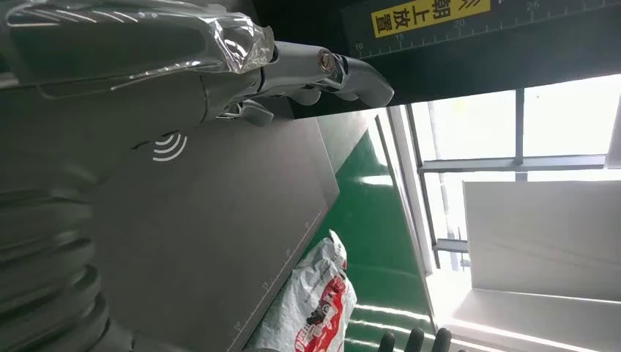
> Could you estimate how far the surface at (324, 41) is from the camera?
0.289 metres
